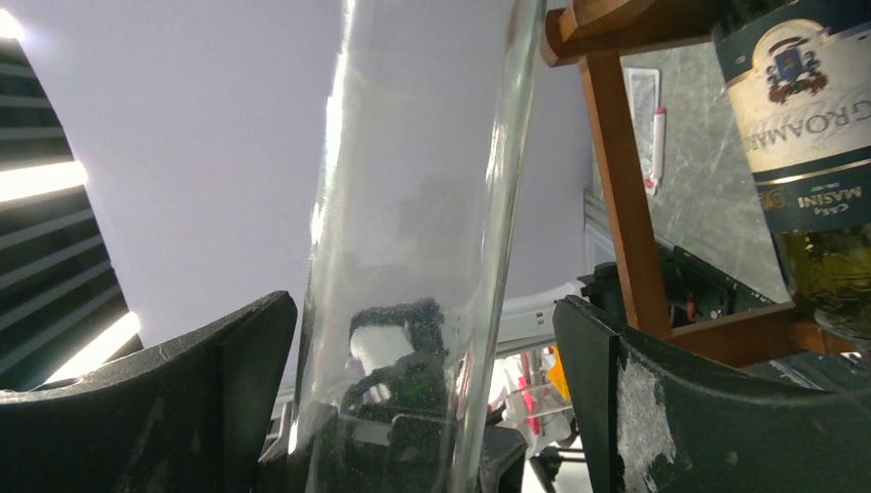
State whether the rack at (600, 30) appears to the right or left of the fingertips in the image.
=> right
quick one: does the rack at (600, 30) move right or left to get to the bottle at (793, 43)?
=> right
